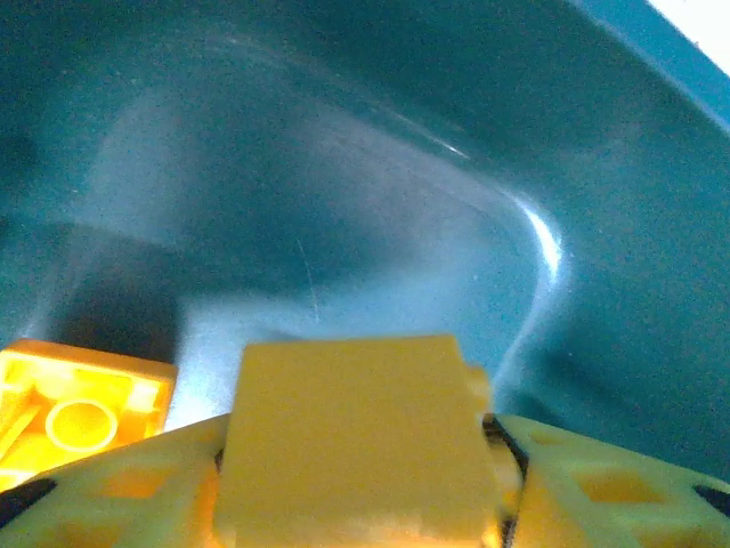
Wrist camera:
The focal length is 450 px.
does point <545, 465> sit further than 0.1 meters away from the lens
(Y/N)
N.
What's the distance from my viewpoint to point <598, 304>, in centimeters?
12.1
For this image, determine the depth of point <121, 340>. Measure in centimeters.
11.1
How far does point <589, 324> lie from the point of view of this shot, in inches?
4.9
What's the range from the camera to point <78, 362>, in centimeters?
9.4
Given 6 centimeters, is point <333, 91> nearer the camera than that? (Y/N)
N.
